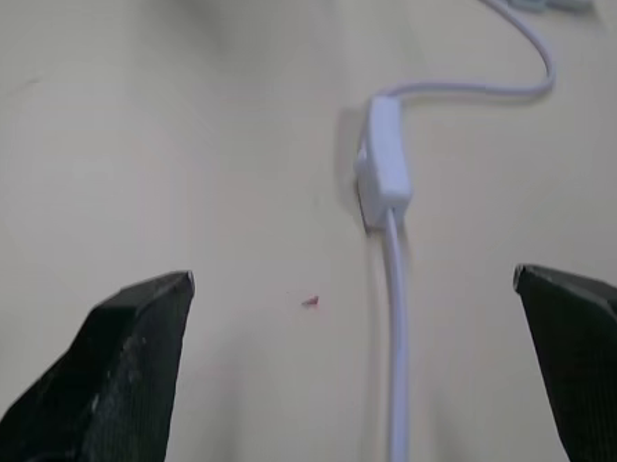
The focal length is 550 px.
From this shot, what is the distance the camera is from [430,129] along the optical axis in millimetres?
265

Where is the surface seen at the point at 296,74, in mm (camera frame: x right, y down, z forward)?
(-6, -77, 268)

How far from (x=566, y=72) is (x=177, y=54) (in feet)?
0.716

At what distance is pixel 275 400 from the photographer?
17.9 cm

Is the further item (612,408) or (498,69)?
(498,69)

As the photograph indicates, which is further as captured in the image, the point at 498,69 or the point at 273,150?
the point at 498,69

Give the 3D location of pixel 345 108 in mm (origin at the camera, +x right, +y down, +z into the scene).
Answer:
(17, -58, 261)

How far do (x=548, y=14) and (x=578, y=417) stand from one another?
33.0 cm

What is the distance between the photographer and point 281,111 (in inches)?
9.93

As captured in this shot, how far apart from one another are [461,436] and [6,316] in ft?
0.515

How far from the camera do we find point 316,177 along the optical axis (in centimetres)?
23.5

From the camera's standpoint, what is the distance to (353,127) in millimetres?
256

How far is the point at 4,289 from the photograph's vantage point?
7.14 inches

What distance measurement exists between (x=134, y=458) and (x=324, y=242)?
0.153 m

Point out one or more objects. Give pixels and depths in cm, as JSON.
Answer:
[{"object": "switch", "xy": [386, 162], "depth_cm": 21.2}]

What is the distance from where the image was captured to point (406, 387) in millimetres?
188

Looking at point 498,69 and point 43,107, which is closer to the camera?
point 43,107

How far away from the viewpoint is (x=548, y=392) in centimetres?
9.3
